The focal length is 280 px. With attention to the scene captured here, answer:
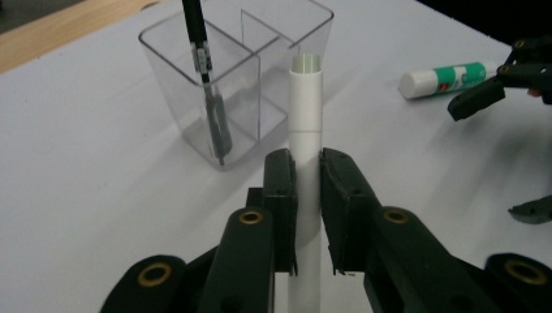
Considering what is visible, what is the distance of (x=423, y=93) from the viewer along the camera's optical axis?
0.906 ft

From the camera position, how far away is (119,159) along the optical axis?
9.29 inches

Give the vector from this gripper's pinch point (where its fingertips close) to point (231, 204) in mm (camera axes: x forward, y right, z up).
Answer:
(109, -45, -30)

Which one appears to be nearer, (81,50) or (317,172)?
(317,172)

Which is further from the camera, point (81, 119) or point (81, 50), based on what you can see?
point (81, 50)

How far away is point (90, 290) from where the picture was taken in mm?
187

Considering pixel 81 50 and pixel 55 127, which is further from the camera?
pixel 81 50

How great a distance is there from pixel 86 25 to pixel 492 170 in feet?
1.557

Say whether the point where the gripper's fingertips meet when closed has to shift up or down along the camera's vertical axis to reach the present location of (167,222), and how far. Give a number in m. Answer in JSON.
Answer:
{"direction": "down", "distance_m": 0.042}

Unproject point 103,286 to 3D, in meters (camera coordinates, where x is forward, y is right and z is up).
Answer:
(0.189, -0.116, -0.087)

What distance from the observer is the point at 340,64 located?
12.22 inches

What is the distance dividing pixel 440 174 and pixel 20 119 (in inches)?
14.80

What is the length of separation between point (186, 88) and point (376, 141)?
0.581ft

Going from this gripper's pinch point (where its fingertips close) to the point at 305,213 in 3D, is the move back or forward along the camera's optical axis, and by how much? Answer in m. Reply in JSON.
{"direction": "back", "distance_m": 0.023}

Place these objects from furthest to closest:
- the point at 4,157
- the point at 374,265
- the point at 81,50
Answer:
the point at 81,50
the point at 4,157
the point at 374,265

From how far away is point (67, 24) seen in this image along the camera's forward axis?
347mm

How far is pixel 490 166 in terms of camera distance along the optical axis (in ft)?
0.830

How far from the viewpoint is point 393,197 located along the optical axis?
23.3 centimetres

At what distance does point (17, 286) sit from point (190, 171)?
0.133m

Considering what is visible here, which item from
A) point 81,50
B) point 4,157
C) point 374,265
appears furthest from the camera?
point 81,50

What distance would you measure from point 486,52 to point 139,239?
0.414 m

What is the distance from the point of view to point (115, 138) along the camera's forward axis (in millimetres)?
246

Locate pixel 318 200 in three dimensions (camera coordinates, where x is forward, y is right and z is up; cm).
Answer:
(9.1, 1.3, -1.4)

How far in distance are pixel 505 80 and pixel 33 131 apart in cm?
39.8

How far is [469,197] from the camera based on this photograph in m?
0.236

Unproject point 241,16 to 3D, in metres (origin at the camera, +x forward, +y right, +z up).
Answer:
(0.222, -0.028, 0.111)

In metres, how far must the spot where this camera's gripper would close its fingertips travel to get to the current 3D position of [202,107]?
0.081
